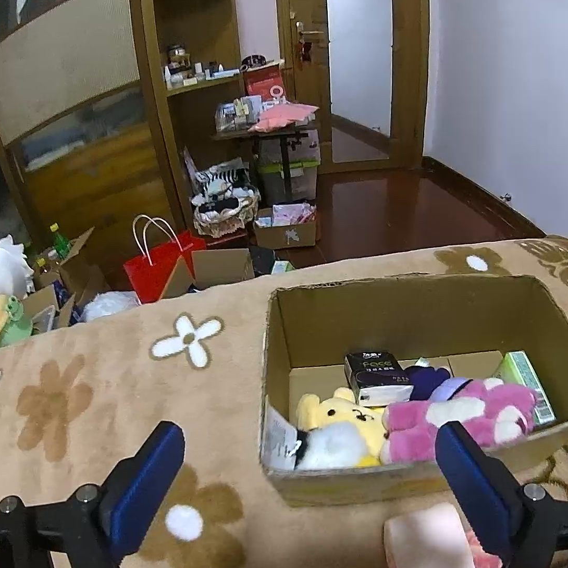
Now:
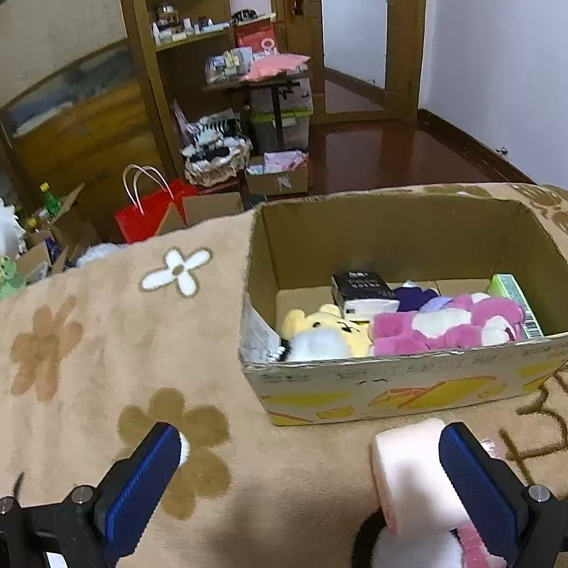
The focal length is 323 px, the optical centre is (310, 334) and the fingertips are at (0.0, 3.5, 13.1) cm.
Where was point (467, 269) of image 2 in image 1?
[479, 344]
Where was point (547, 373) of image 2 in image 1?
[556, 447]
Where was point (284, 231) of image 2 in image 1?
[299, 315]
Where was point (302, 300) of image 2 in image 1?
[315, 381]
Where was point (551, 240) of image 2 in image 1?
[564, 318]
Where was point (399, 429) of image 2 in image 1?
[411, 515]
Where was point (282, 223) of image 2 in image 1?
[297, 308]
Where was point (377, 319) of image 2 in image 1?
[392, 409]
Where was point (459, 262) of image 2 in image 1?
[472, 339]
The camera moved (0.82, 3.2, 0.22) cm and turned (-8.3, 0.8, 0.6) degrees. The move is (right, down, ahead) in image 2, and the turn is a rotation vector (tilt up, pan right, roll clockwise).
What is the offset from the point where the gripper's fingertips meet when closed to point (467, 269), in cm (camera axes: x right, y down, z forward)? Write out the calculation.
Match in image 1: (479, 344)
Lens distortion: too large to triangulate
Depth by eye ≈ 30.5 cm
Right of the camera ≈ 16.5 cm
Down from the camera ≈ -6.8 cm
Offset = (right, down, depth) - fingertips = (16.5, -6.8, 30.5) - (0.0, 3.5, 13.1) = (16.5, -10.3, 17.4) cm
Would closing now pinch that exact spot? no
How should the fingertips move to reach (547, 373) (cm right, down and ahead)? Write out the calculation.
Match in image 1: (556, 447)
Lens distortion: too large to triangulate
Depth by eye ≈ 21.0 cm
Right of the camera ≈ 19.5 cm
Down from the camera ≈ 3.2 cm
Offset = (right, down, depth) - fingertips = (19.5, 3.2, 21.0) - (0.0, 3.5, 13.1) = (19.5, -0.3, 7.9) cm
Would closing now pinch that exact spot? no
